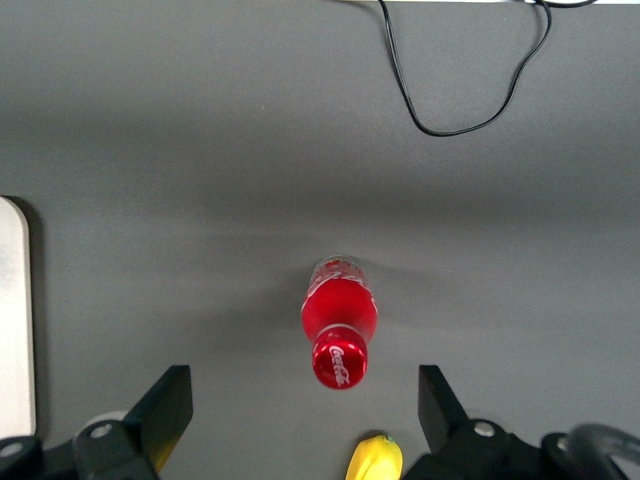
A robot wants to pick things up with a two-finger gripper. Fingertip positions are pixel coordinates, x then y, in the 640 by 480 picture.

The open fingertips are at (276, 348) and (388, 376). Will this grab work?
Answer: Yes

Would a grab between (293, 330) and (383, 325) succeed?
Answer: Yes

